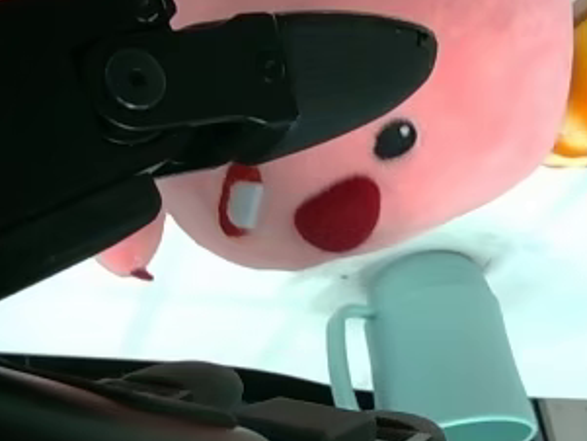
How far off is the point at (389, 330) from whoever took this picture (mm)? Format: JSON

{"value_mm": 390}

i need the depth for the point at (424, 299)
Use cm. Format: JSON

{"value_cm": 39.2}

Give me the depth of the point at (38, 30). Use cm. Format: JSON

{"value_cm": 8.1}

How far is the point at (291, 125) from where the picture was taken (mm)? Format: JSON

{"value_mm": 104}

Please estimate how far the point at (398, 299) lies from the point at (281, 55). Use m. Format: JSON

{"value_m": 0.308}

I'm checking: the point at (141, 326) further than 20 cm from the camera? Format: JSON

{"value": true}

